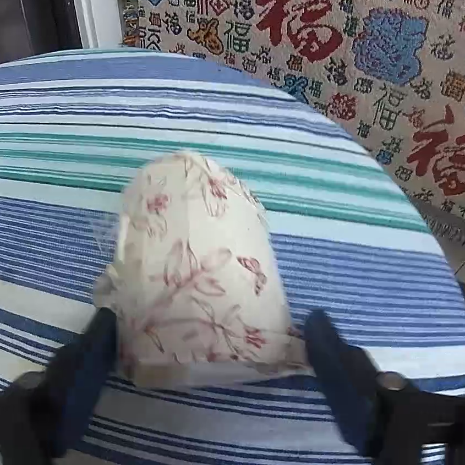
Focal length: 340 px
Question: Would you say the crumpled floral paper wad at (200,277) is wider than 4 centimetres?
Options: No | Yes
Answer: Yes

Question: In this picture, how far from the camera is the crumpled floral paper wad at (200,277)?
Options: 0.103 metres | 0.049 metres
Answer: 0.103 metres

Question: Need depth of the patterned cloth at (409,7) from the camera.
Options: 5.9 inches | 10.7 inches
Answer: 10.7 inches

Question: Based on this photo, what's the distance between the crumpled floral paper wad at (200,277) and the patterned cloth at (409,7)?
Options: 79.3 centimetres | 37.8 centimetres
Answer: 37.8 centimetres

